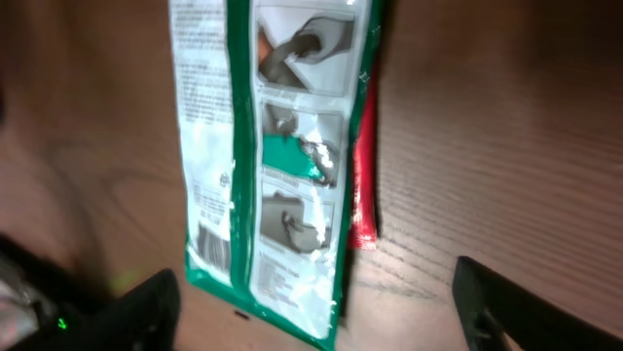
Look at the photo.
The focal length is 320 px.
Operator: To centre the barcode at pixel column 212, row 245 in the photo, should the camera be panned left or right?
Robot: Left
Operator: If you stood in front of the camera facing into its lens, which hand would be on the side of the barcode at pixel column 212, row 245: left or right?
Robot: Right
